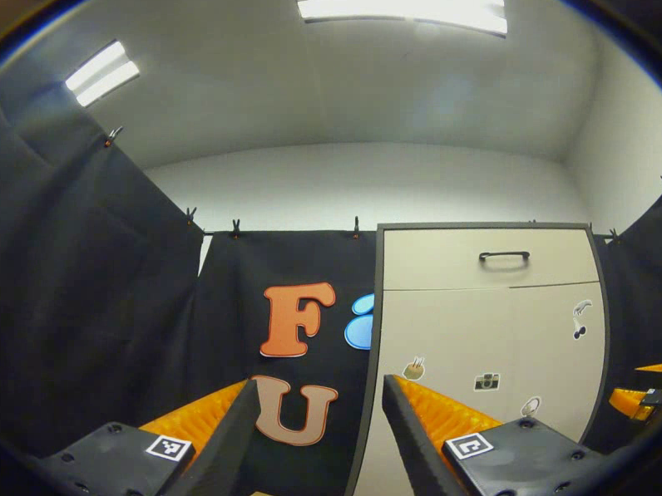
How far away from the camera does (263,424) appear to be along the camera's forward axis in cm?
71.8

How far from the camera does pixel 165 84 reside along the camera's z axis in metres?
1.243

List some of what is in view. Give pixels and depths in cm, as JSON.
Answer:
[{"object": "cabinet", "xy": [495, 328], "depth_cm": 44.4}]

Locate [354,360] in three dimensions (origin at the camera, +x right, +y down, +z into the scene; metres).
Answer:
(0.080, 0.412, 0.789)

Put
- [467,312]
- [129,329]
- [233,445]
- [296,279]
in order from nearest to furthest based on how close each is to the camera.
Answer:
1. [233,445]
2. [467,312]
3. [129,329]
4. [296,279]

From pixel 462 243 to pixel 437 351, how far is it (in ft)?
0.904

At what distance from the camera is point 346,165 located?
74.69 inches

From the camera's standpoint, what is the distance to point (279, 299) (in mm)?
958

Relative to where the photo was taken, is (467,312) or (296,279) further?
(296,279)

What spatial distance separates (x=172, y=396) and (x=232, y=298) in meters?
0.531

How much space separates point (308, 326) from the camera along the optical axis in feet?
2.898

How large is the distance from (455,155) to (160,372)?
7.858 feet

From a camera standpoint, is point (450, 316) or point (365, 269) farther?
point (365, 269)

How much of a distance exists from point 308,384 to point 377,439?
445 millimetres

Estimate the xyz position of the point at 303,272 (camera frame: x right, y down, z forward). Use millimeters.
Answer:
(-103, 108, 1003)

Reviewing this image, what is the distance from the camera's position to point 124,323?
64.0 cm

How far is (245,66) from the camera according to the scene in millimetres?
1244

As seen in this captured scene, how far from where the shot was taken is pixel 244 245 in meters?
1.139
